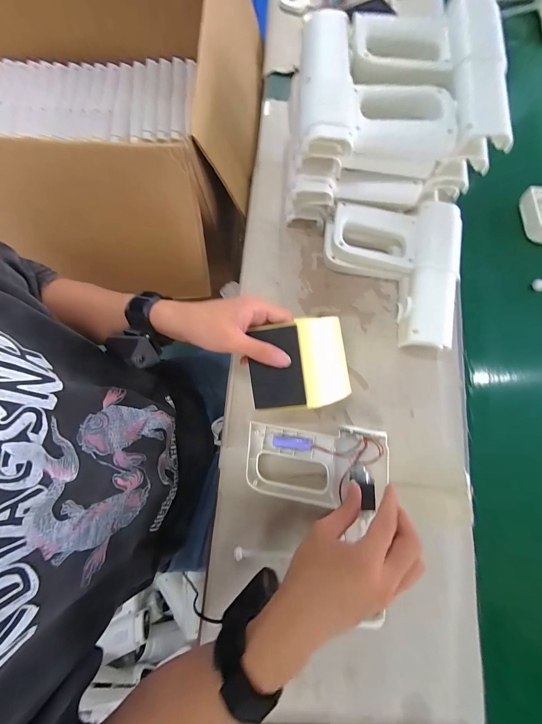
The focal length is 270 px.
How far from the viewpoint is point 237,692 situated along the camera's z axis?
217 millimetres

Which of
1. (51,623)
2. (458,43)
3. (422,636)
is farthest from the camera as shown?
(422,636)

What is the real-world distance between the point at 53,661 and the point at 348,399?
0.385m

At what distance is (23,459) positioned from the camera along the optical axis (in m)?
0.216

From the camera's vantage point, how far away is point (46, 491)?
219mm

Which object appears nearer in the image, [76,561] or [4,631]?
[4,631]

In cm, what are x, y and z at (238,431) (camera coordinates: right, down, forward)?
(-4.6, 9.8, 39.0)

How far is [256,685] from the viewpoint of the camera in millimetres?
222

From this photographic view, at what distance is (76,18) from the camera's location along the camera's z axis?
0.623 m

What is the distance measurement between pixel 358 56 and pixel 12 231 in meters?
0.509

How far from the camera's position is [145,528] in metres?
0.384

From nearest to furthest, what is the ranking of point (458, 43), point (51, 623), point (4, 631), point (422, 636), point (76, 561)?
point (4, 631), point (51, 623), point (76, 561), point (458, 43), point (422, 636)

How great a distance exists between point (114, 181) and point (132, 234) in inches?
2.71

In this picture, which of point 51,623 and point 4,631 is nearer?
point 4,631

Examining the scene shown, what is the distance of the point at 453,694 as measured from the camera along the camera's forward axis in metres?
0.349

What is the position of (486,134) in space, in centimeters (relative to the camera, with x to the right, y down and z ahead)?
(24.6, -26.0, 29.4)

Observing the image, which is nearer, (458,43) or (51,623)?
(51,623)

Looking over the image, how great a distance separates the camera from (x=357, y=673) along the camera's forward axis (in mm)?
351

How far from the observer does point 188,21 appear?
0.552 m

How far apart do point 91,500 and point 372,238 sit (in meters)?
0.489

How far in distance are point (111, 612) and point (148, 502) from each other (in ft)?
0.373

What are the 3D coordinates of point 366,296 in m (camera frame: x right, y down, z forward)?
(0.150, -0.105, 0.416)

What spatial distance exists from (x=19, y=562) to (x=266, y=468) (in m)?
0.246
